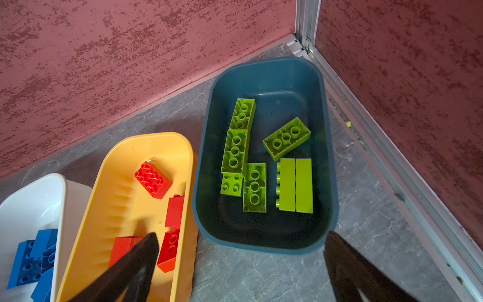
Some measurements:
Sweeping across the picture rightward, which of the lime green brick seen at (304,201) or the blue brick seen at (46,239) gets touched first?
the blue brick
If a strip of tape covers one side edge of the picture far enough to hide the blue brick seen at (46,239) but not the lime green brick seen at (304,201), which edge is it on: left or right?
left
